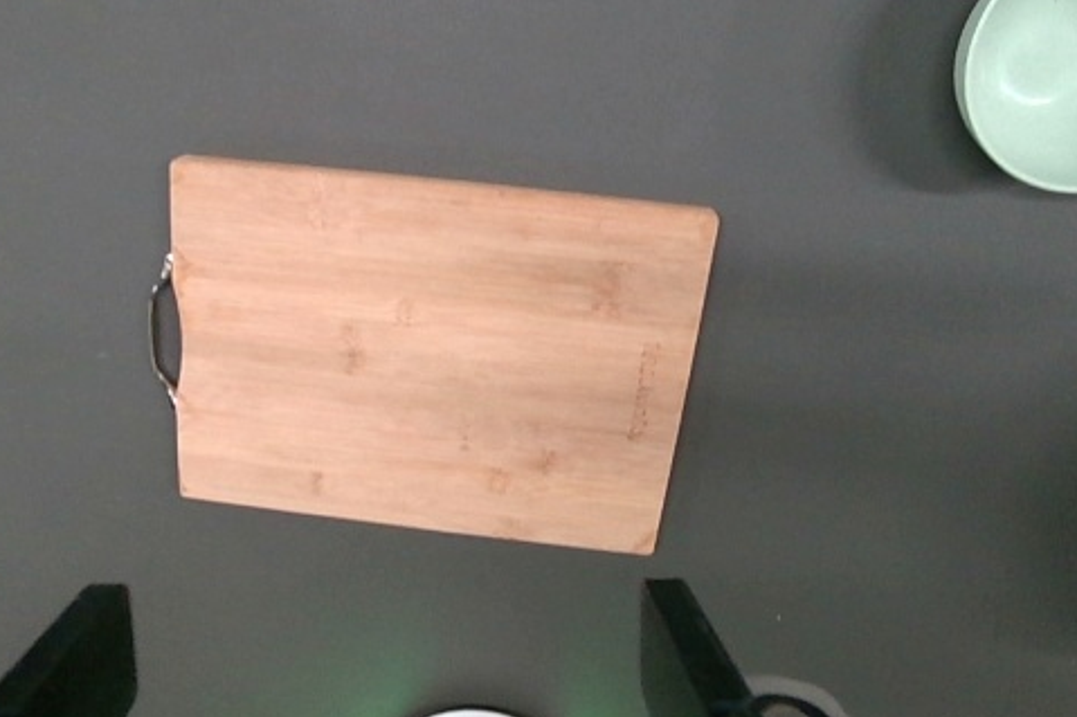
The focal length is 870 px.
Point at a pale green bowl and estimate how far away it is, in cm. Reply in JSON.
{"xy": [1055, 75], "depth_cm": 47.4}
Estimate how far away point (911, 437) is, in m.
0.556
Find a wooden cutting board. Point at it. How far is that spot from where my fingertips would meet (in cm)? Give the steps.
Where the fingertips would meet: pixel (390, 637), depth ~ 16.4 cm
Wooden cutting board: pixel (421, 354), depth ~ 55.2 cm
Forward = object depth - fingertip depth = 55.2 - 16.4 = 38.8 cm
Right of the fingertips ~ -0.5 cm
Down from the fingertips ~ -3.3 cm
Distance = sqrt(forward**2 + right**2 + down**2) = sqrt(38.8**2 + (-0.5)**2 + (-3.3)**2) = 38.9 cm
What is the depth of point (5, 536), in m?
0.644
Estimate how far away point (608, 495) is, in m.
0.575
